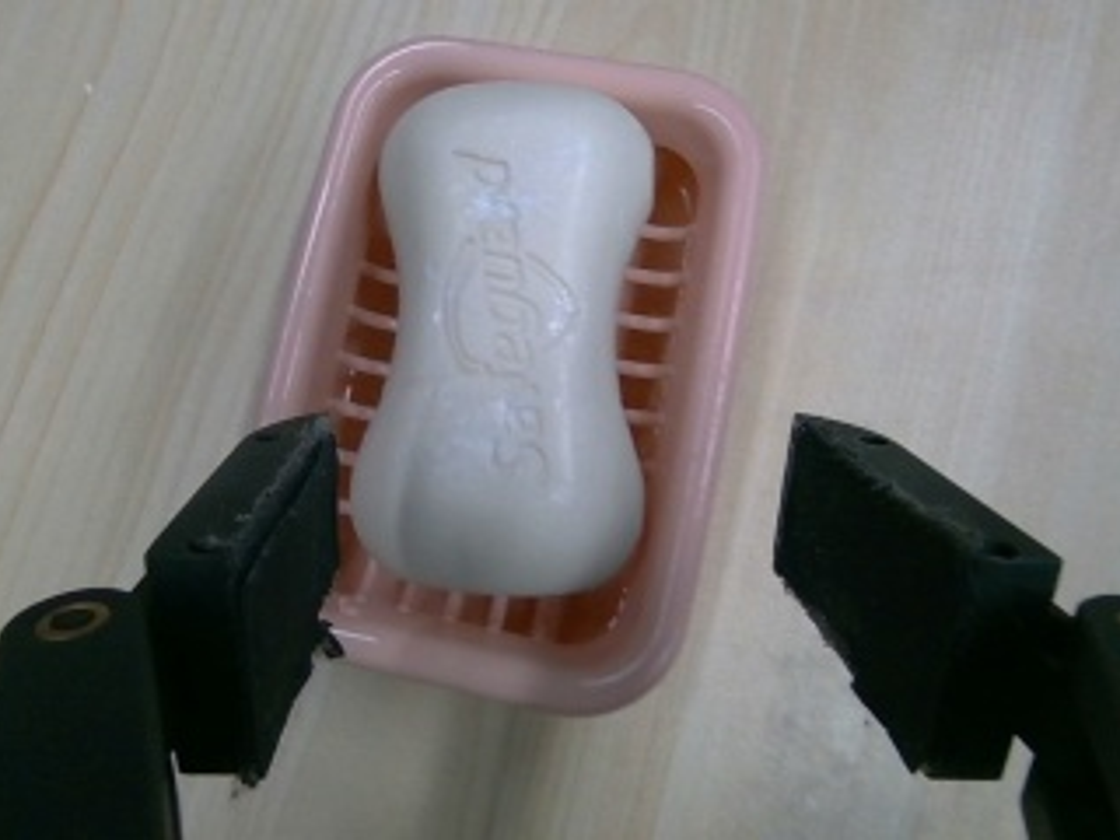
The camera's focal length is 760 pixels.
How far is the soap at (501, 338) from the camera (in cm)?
13.2
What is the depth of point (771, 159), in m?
0.173
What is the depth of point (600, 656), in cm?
13.4
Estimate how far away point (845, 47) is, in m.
0.175
